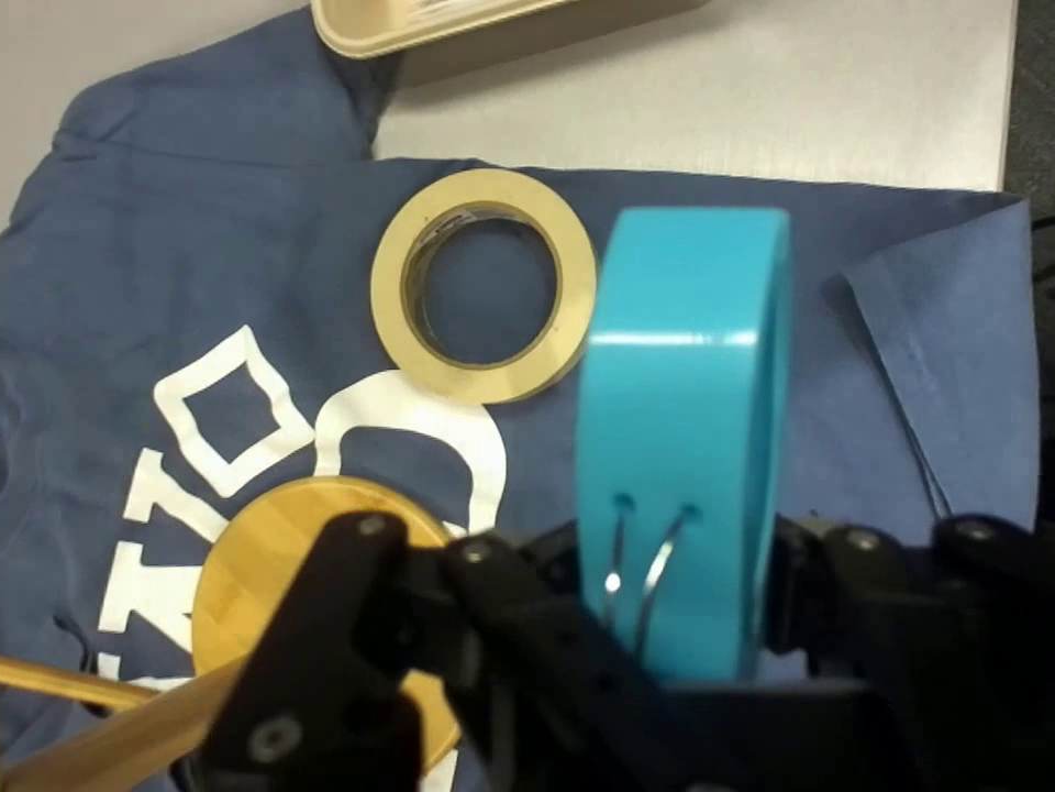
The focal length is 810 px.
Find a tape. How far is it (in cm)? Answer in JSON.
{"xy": [485, 381], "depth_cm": 37.6}
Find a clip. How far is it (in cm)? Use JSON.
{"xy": [672, 429], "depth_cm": 11.6}
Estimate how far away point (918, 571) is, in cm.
11.6
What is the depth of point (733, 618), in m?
0.113
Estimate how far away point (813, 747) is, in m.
0.086
